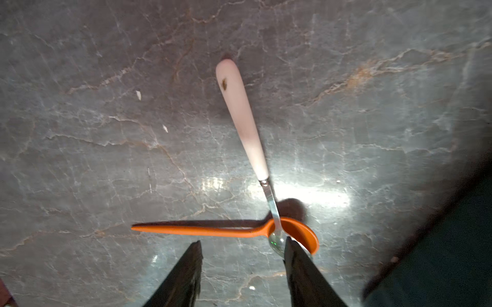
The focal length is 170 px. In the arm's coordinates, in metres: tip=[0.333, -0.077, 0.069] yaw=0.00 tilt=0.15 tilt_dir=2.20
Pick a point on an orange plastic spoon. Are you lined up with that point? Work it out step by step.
Orange plastic spoon: pixel (213, 230)
Going straight down, the gripper lands at: (250, 191)
Error right in the image ≈ -0.034 m
Error up in the image ≈ -0.041 m
Image right, in the arm's axes = (cos(yaw), sin(yaw)) = (cos(0.00), sin(0.00)) = (1.000, 0.000)
Image up, in the arm's axes = (-sin(yaw), cos(yaw)) = (0.000, 1.000)
Move = error right * image right + error up * image up = -0.034 * (1.000, 0.000) + (-0.041) * (0.000, 1.000) = (-0.034, -0.041) m
Goal = tip + move = (0.333, -0.077) + (-0.034, -0.041) = (0.299, -0.118) m
Distance to move = sqrt((-0.034)^2 + (-0.041)^2) = 0.053 m
Lined up (within 0.02 m)? 0.053 >= 0.02, so no
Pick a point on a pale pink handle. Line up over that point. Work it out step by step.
Pale pink handle: pixel (244, 117)
Going straight down, the gripper lands at: (250, 191)
Error right in the image ≈ -0.004 m
Error up in the image ≈ 0.061 m
Image right, in the arm's axes = (cos(yaw), sin(yaw)) = (cos(0.00), sin(0.00)) = (1.000, 0.000)
Image up, in the arm's axes = (-sin(yaw), cos(yaw)) = (0.000, 1.000)
Move = error right * image right + error up * image up = -0.004 * (1.000, 0.000) + 0.061 * (0.000, 1.000) = (-0.004, 0.061) m
Goal = tip + move = (0.333, -0.077) + (-0.004, 0.061) = (0.329, -0.016) m
Distance to move = sqrt((-0.004)^2 + 0.061^2) = 0.061 m
Lined up already (within 0.02 m)? 0.061 >= 0.02, so no
